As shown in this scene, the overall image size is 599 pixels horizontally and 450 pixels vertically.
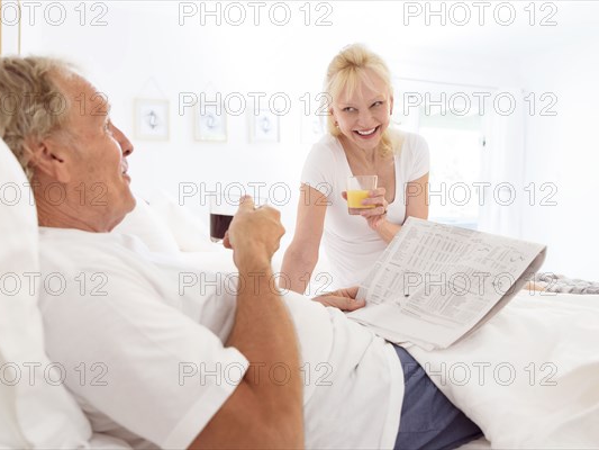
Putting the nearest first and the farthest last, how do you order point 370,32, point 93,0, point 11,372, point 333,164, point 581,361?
point 11,372
point 581,361
point 333,164
point 93,0
point 370,32

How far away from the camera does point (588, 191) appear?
5329 mm

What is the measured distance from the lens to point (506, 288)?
1185 millimetres

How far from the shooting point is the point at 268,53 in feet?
15.9

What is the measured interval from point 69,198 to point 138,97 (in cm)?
363

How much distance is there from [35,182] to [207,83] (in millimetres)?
3845

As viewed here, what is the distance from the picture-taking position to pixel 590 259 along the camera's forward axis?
17.5ft

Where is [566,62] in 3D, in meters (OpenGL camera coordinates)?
(2.81, 1.70, -5.61)

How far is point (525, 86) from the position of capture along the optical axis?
6.17m

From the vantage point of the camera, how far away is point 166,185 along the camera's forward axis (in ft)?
14.8

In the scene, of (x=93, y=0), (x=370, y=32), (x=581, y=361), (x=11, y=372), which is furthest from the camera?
(x=370, y=32)

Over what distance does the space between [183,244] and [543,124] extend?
180 inches

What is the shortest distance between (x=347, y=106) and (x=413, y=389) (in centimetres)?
124

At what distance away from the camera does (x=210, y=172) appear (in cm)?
470

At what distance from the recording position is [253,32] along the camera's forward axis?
4789mm

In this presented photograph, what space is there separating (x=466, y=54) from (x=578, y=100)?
124 centimetres

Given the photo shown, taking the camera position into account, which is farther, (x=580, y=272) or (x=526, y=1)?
(x=580, y=272)

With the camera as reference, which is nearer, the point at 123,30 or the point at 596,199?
the point at 123,30

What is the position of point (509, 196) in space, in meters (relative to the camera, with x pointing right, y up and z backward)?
(2.38, 0.33, -6.05)

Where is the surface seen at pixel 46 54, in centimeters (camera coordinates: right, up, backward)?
(-51, 35, -106)

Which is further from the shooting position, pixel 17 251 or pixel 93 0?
pixel 93 0

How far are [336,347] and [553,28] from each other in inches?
204

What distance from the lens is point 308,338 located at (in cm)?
103
